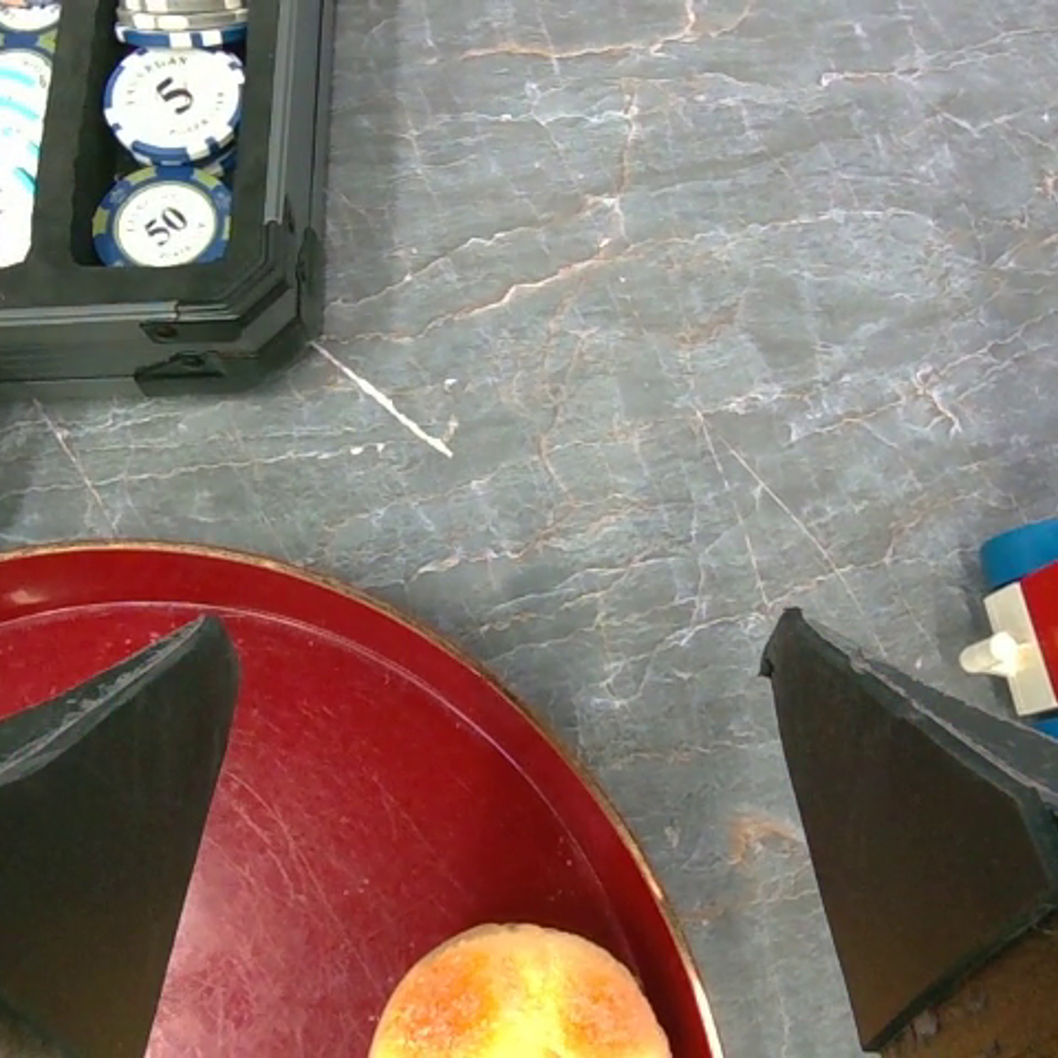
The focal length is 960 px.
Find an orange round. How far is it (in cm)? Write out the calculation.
Location: (519, 992)
Endpoints: (395, 991), (642, 991)
Size in the image = 642 − 395 = 247 px
Real size ≈ 5.4 cm
Depth = focal length × real size / size in the image = 960 × 5.4 / 247 = 21.0 cm
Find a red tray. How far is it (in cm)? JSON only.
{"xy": [415, 825], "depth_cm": 24.4}
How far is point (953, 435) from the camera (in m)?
0.281
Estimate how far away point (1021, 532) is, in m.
0.251
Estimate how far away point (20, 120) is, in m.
0.264
